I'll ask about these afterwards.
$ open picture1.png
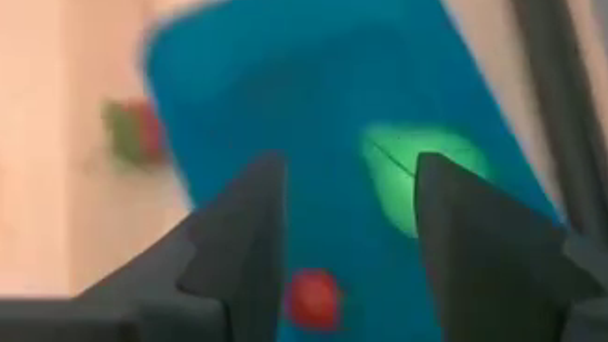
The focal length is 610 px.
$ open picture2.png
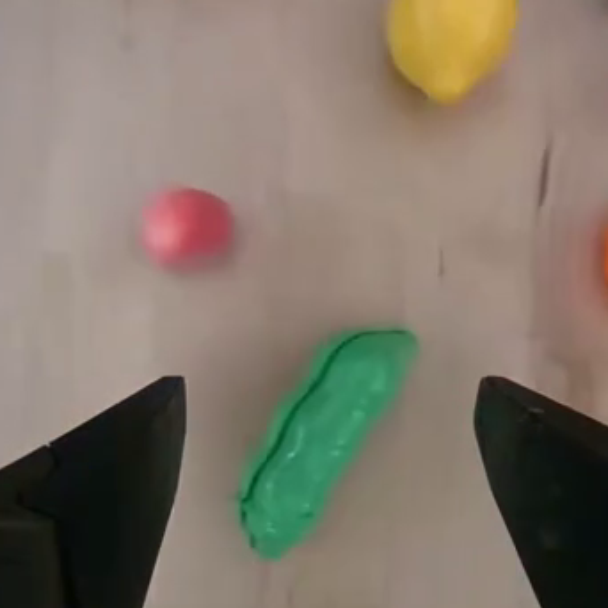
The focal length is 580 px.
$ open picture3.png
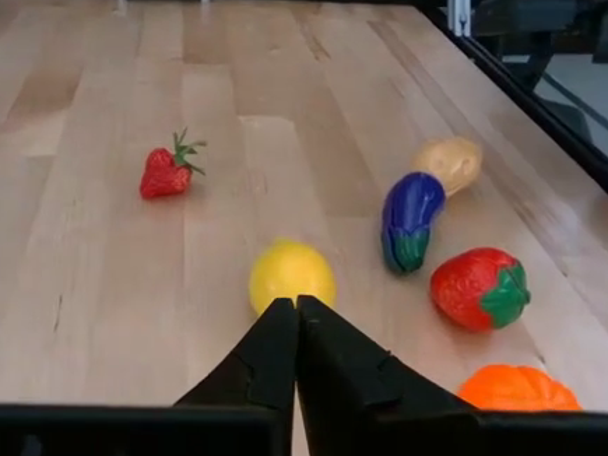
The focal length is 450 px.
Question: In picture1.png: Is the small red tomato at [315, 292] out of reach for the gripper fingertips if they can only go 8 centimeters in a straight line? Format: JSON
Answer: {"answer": true}

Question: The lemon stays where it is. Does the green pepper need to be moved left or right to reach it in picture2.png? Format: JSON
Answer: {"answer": "right"}

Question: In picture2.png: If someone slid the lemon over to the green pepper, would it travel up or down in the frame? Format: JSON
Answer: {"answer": "down"}

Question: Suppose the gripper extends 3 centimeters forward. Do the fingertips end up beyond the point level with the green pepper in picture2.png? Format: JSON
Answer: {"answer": false}

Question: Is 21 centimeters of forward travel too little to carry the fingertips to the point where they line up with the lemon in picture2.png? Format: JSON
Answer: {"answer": false}

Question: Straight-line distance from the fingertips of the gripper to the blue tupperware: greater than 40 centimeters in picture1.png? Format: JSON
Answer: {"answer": false}

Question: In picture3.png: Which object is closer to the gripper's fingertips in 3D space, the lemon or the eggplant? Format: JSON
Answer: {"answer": "lemon"}

